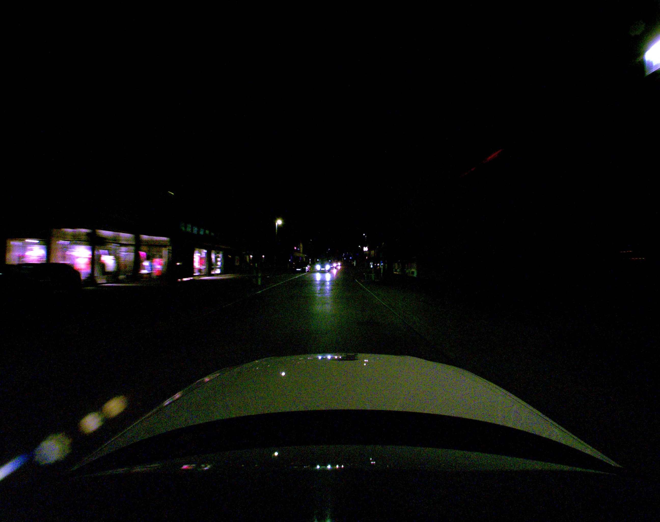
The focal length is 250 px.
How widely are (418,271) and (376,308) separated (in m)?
14.0

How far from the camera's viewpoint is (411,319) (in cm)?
647

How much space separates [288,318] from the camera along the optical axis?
676cm

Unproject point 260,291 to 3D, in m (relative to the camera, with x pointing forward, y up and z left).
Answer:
(12.75, -1.65, 3.83)

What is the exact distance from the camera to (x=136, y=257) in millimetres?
16946

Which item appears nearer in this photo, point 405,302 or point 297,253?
point 405,302

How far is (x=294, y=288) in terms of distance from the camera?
14.4 metres

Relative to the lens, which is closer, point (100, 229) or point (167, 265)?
point (100, 229)

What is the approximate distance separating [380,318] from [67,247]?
1915 cm

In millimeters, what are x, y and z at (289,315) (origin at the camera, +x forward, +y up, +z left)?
(7155, -1603, 1307)

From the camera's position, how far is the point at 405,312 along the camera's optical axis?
7.18 meters

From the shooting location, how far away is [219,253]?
79.7 feet

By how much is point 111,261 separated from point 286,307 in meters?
17.1

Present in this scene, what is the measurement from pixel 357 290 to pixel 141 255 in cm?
1549

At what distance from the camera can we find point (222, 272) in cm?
2476

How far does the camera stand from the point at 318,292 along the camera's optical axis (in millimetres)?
12624

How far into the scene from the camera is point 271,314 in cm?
722

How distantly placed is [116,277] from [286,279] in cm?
1100

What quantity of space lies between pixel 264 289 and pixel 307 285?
314cm

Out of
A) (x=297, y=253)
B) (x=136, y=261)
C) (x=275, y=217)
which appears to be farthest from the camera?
(x=297, y=253)

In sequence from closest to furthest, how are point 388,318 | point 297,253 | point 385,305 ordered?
point 388,318
point 385,305
point 297,253

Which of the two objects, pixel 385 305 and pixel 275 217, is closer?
pixel 385 305

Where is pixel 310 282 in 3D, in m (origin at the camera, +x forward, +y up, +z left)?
(18.45, -1.69, 1.80)
